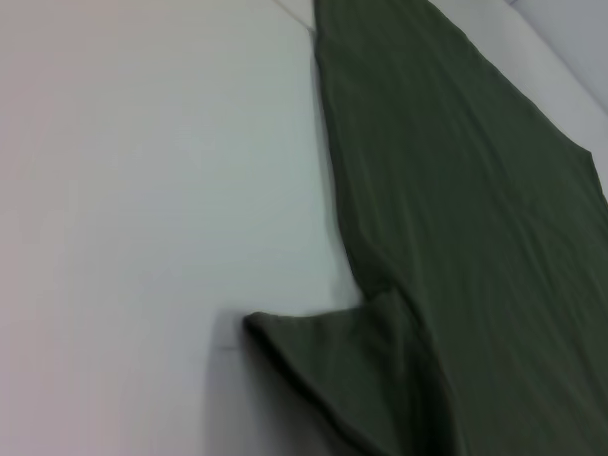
Check the photo: how much farther is pixel (535, 411) than pixel (231, 79)?
(1) 49mm (2) 24mm (3) 96mm (4) 12mm
1
Find how much deeper pixel (411, 8) is than pixel (298, 295) in this image.
(1) 68mm (2) 312mm (3) 146mm
2
i need the depth for pixel (175, 397)
(1) 22mm (2) 45mm (3) 188mm (4) 92mm
3
Give me the range from the camera to pixel (582, 35).
(1) 1064mm (2) 2856mm (3) 1744mm
1
distance from pixel (175, 397) to pixel (298, 295)?
(1) 146mm (2) 81mm
2
please estimate depth for pixel (592, 365)
(1) 455mm (2) 107mm (3) 52mm (4) 221mm
1
